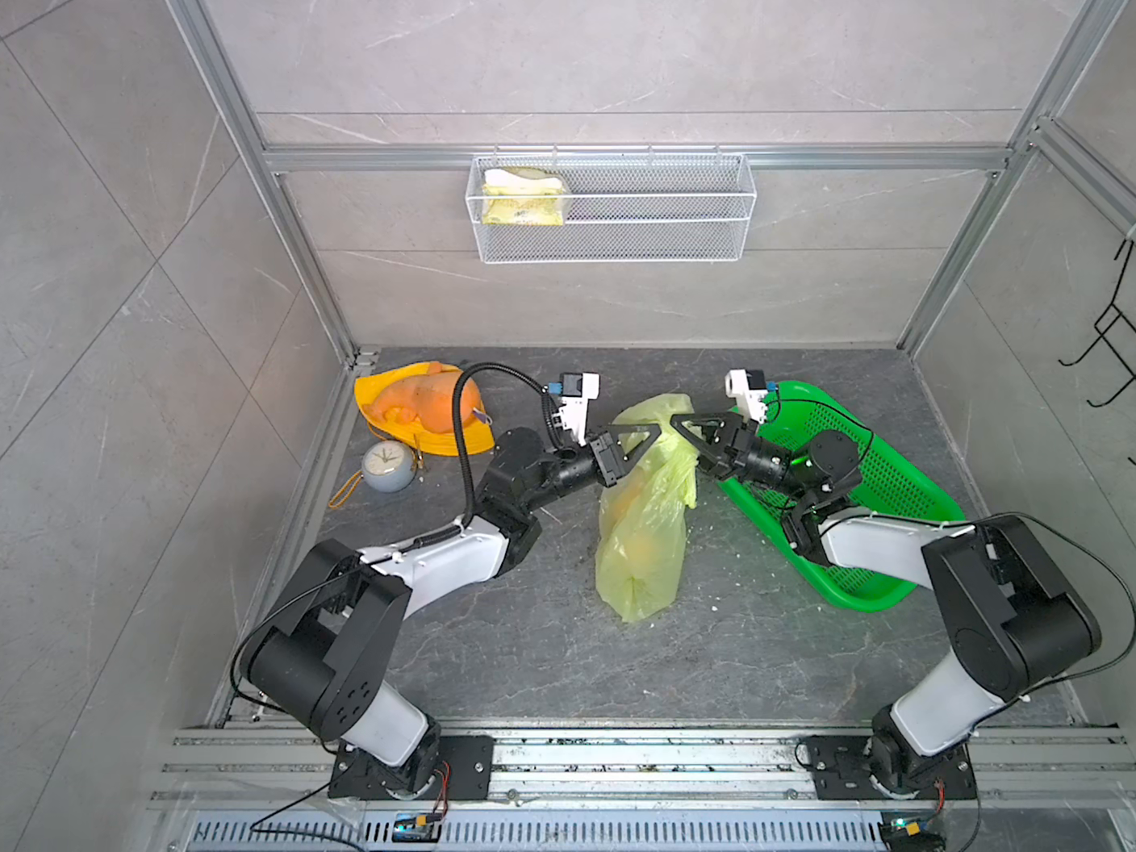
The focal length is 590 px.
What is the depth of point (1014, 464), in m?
0.979
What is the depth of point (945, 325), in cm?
118.6
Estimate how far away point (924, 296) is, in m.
1.168
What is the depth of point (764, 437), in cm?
75.2
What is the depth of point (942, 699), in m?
0.575
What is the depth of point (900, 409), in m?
1.140
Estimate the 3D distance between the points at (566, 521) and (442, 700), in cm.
31.5
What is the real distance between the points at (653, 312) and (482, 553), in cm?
71.6
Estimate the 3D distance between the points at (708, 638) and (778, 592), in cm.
13.4
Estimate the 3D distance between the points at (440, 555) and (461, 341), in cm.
77.7
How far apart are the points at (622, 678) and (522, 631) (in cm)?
15.9
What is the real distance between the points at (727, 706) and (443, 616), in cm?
42.7
